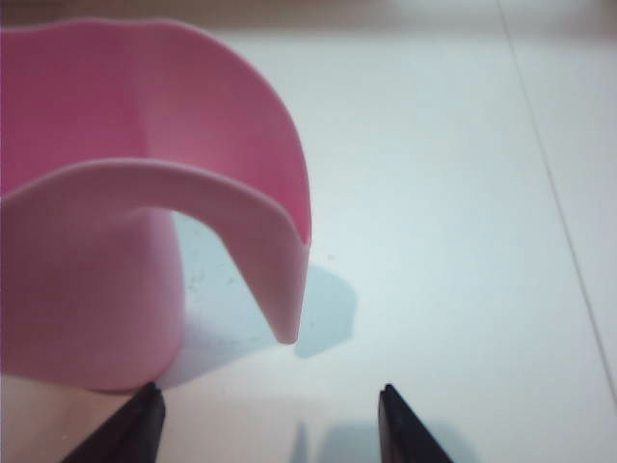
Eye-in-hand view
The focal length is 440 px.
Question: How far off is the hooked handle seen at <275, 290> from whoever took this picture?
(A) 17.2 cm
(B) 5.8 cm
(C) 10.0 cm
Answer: A

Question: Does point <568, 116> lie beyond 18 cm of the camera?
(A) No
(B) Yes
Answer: B

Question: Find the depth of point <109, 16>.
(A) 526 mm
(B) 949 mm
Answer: A

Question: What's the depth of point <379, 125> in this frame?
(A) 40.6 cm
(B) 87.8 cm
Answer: A

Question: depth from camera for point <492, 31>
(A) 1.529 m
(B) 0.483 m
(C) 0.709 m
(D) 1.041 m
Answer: B

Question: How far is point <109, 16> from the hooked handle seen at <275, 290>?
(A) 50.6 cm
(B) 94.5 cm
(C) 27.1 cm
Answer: A

